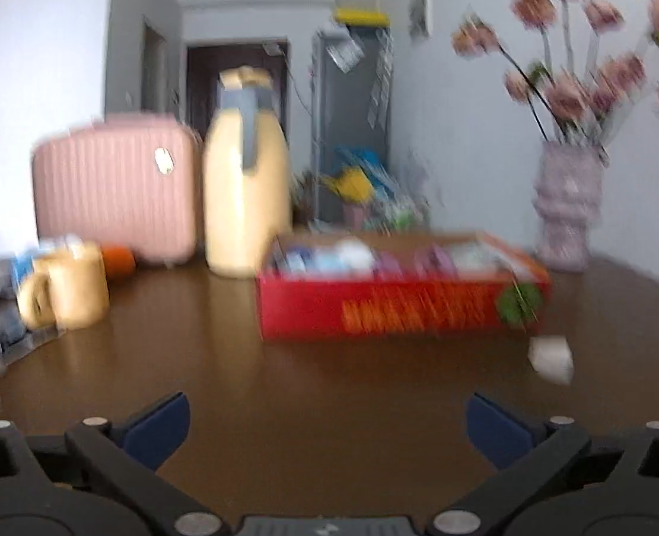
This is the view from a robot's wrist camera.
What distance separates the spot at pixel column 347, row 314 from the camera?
Approx. 45.4 centimetres.
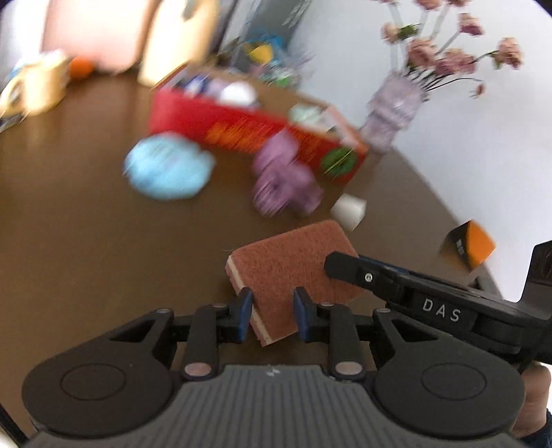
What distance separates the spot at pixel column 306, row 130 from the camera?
Approx. 33.3 centimetres.
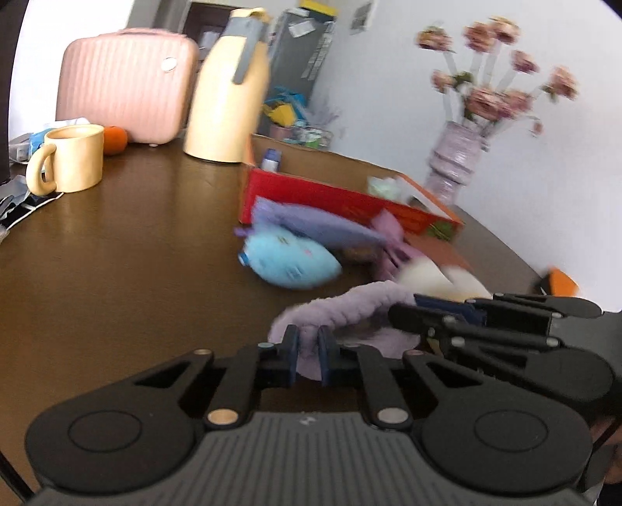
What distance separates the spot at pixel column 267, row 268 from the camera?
Approx. 23.7 centimetres.
